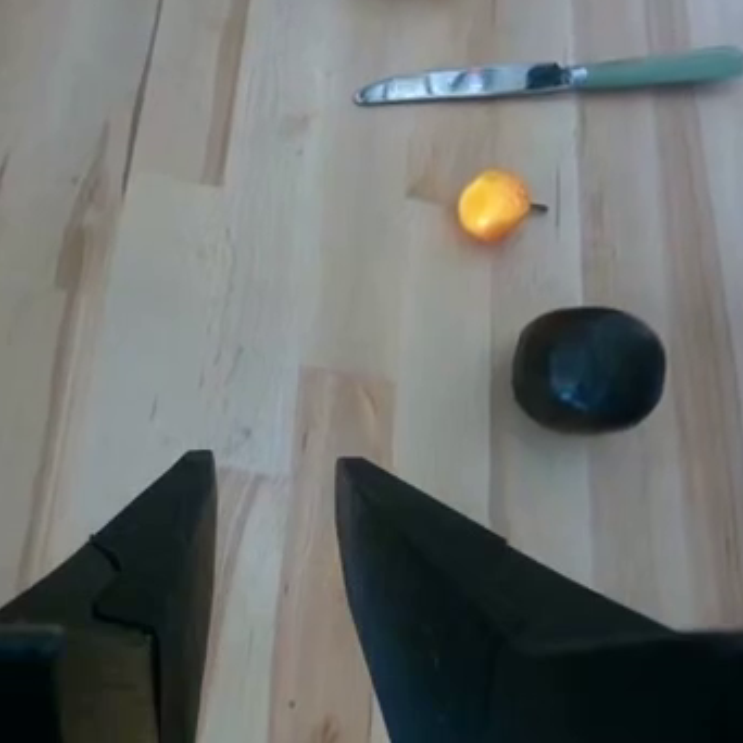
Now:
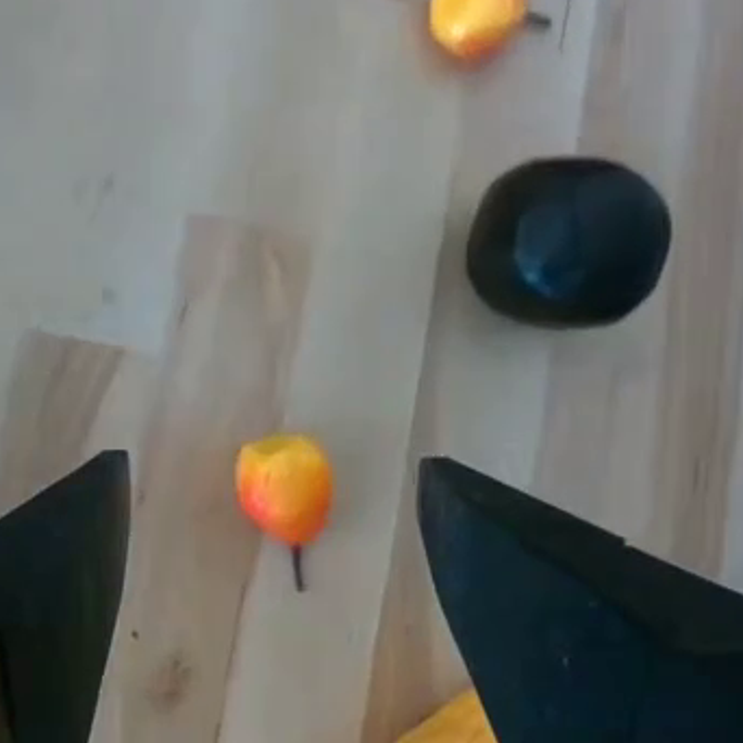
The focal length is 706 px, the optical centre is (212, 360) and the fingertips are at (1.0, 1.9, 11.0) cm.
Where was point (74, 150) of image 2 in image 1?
[212, 327]
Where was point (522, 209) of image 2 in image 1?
[551, 345]
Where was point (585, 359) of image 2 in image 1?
[618, 459]
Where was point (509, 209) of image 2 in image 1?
[541, 346]
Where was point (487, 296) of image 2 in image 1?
[534, 414]
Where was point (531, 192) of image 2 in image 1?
[556, 332]
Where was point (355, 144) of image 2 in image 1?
[415, 309]
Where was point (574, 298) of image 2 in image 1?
[602, 407]
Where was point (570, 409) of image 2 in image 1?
[613, 499]
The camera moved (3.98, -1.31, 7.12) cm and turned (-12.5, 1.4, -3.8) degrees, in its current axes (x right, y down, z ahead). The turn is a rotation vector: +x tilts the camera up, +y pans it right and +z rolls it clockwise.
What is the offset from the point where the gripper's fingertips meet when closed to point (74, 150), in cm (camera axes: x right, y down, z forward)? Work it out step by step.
Same point in image 1: (212, 327)
Lens distortion: small
With the camera's turn undone = (212, 327) rotated by (12.5, -1.4, 3.8) degrees = (202, 168)
Disparity in x = 202 - 74 = 128 px
Pixels from centre = 202 - 212 = -10 px
Depth = (focal length * move right - pixels from centre * move ahead) / disparity = (706 * 3.98 - (-10) * 7.12) / 128 = (2809.88 - (-71.2)) / 128 = 2881.08 / 128 = 22.5 cm
Right of the camera = (x - centre x) * depth / focal length = (74 - 212) * 22.5 / 706 = -4.4 cm
Down from the camera = (y - centre y) * depth / focal length = (150 - 360) * 22.5 / 706 = -6.7 cm
From the fingertips = (right, down, depth) - fingertips = (-4.4, -6.7, 22.5) - (1.0, 1.9, 11.0) = (-5.4, -8.6, 11.5) cm
Would the fingertips close on that exact spot? no
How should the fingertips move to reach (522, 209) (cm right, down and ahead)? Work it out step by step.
Same point in image 1: (551, 345)
Lens distortion: small
With the camera's turn undone = (551, 345) rotated by (12.5, -1.4, 3.8) degrees = (544, 212)
Disparity in x = 544 - 522 = 22 px
Pixels from centre = 544 - 212 = 332 px
Depth = (focal length * move right - pixels from centre * move ahead) / disparity = (706 * 3.98 - 332 * 7.12) / 22 = (2809.88 - 2363.84) / 22 = 446.04 / 22 = 20.3 cm
Right of the camera = (x - centre x) * depth / focal length = (522 - 212) * 20.3 / 706 = 8.9 cm
Down from the camera = (y - centre y) * depth / focal length = (209 - 360) * 20.3 / 706 = -4.3 cm
From the fingertips = (right, down, depth) - fingertips = (8.9, -4.3, 20.3) - (1.0, 1.9, 11.0) = (7.9, -6.2, 9.3) cm
Would the fingertips close on that exact spot? no
